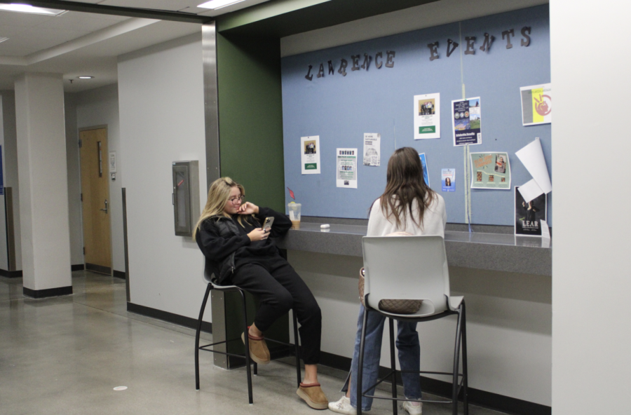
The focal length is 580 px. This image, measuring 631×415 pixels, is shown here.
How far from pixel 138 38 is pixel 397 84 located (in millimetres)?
2641

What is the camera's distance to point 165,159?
17.9 ft

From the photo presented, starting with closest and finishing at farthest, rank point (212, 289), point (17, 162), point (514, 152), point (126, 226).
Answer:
point (514, 152), point (212, 289), point (126, 226), point (17, 162)

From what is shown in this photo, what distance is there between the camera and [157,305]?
5676 millimetres

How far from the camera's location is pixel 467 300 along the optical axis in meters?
3.27

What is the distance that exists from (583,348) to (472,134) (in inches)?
56.9

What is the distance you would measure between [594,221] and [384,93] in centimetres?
184

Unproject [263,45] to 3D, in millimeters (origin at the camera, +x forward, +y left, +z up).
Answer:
(4242, 375, 1177)

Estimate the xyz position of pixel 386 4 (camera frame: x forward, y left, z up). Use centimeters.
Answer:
(341, -42, 119)

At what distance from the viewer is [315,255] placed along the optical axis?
413 centimetres

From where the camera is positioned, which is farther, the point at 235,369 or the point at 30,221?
the point at 30,221

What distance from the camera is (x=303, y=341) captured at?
350 centimetres

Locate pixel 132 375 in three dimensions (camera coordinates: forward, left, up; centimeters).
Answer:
(399, 126, -115)

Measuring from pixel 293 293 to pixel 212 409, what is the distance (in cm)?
81

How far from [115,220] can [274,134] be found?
4.54m

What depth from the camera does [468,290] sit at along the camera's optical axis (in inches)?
128

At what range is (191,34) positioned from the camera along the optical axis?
5027 millimetres

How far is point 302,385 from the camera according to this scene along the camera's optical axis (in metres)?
3.42

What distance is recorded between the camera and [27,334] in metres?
5.20

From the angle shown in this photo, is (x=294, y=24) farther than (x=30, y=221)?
No

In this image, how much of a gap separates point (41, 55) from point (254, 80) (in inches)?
122

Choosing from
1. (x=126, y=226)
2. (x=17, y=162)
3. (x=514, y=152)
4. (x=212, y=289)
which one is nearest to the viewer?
(x=514, y=152)

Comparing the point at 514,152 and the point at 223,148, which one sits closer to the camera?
the point at 514,152
